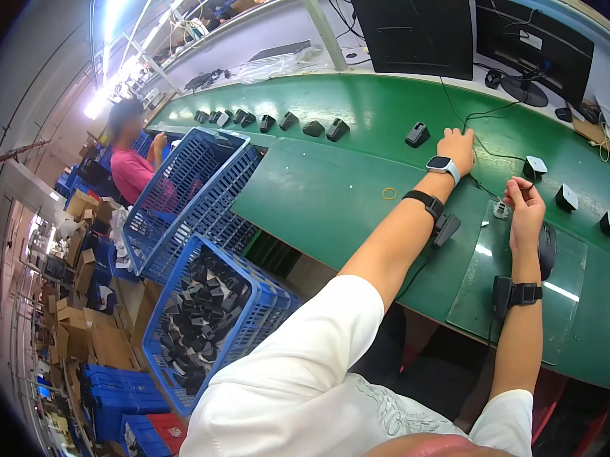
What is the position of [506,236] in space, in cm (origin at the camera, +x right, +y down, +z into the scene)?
(40.5, 1.9, 34.4)

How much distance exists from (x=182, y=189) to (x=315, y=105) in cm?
83.1

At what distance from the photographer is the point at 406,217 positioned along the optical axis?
12.97 inches

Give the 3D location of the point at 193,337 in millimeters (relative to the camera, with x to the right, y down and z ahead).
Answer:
(-398, 379, 690)

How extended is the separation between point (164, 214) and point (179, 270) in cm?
52.5

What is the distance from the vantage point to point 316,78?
0.95 metres

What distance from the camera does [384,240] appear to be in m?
0.32

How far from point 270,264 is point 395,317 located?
0.75 m

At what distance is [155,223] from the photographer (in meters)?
1.12

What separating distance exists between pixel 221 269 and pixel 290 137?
1.644 feet

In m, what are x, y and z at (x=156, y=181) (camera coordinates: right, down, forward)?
(-0.759, -0.230, 1.002)

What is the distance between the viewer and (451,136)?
41.1cm

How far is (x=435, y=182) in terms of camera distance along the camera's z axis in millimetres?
357

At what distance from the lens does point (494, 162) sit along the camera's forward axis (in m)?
0.41

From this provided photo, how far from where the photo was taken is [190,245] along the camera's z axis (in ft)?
2.65

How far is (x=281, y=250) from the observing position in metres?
1.24

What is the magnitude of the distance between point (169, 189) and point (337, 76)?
0.99 meters

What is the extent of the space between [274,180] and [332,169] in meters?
0.18
